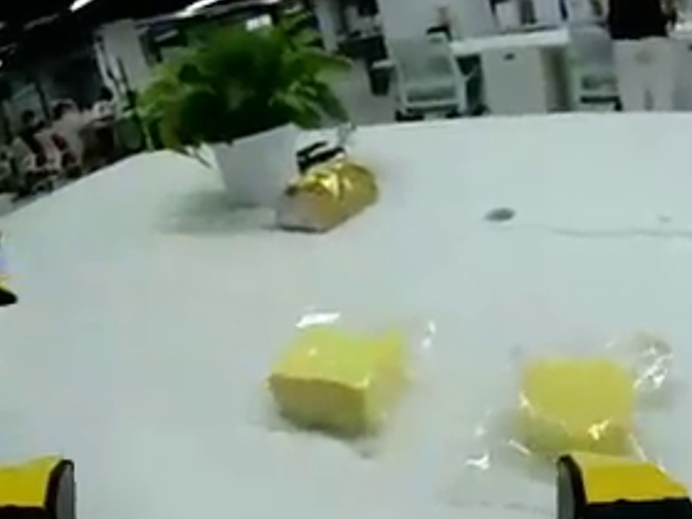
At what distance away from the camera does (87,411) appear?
17.40 inches

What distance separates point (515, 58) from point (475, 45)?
0.327 metres

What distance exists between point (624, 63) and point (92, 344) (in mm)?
2877

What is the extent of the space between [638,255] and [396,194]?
1.370 feet

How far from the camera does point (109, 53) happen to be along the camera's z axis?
502.9 cm

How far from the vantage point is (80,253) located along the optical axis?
927 mm

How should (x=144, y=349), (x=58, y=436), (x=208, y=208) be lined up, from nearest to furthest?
(x=58, y=436) → (x=144, y=349) → (x=208, y=208)

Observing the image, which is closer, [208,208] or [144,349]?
[144,349]

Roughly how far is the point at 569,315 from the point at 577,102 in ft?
9.786

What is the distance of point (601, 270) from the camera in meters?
0.478

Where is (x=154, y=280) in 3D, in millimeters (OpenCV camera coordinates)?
(-271, 31, 708)

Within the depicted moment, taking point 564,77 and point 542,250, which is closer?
point 542,250

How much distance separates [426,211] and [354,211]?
0.112 metres

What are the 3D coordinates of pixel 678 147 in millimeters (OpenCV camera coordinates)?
(563, -181, 736)

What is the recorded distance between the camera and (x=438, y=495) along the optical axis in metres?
0.293

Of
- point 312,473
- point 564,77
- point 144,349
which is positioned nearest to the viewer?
point 312,473

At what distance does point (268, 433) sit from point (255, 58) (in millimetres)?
637

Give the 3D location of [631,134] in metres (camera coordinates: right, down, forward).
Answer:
(0.532, -0.224, 0.846)

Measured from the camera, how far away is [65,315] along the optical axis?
66.1 cm

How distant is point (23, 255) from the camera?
101.3cm

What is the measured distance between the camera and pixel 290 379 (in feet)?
1.227

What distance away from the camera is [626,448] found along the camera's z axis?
9.65 inches
